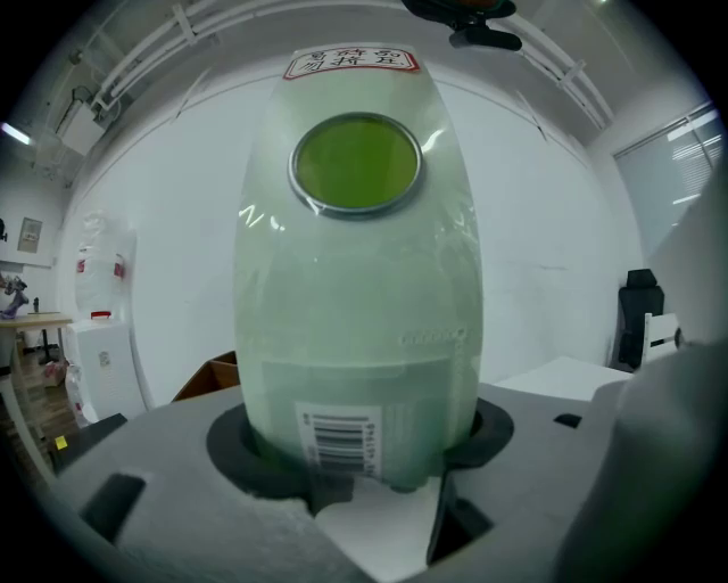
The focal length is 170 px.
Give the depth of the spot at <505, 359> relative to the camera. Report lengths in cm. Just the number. 51.5
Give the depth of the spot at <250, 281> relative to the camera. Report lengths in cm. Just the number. 5.9
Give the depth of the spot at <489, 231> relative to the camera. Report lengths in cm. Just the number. 52.1
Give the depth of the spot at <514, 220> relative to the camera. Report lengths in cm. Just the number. 53.4
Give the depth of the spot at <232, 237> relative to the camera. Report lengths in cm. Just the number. 45.5
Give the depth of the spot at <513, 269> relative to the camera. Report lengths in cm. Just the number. 52.6
